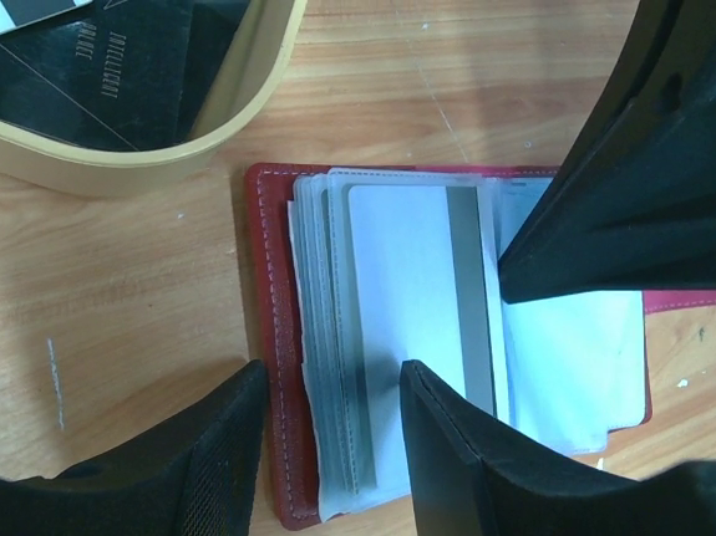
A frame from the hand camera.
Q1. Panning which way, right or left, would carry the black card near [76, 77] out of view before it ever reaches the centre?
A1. right

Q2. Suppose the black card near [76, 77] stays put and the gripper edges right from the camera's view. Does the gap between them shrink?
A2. no

